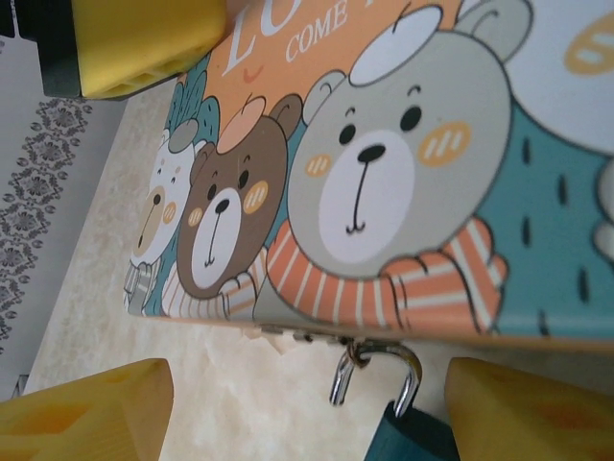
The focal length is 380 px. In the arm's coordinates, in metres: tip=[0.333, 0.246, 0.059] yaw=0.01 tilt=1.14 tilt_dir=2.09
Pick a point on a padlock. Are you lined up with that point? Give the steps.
Padlock: at (408, 434)
Where the gripper would land if lowered vertically: (414, 387)
Offset right in the image ≈ 0.009 m
Offset up in the image ≈ -0.013 m
Image right, in the arm's axes = (cos(yaw), sin(yaw)) = (cos(0.01), sin(0.01)) = (1.000, 0.010)
Image up, in the arm's axes = (-sin(yaw), cos(yaw)) = (-0.010, 1.000)
Move = offset right * image right + offset up * image up = 0.009 * (1.000, 0.010) + (-0.013) * (-0.010, 1.000) = (0.009, -0.013) m
Target = tip + move = (0.333, 0.246) + (0.009, -0.013) = (0.342, 0.233) m
Length of the move = sqrt(0.009^2 + (-0.013)^2) = 0.016 m
Lined up (within 0.02 m)? 0.016 < 0.02, so yes
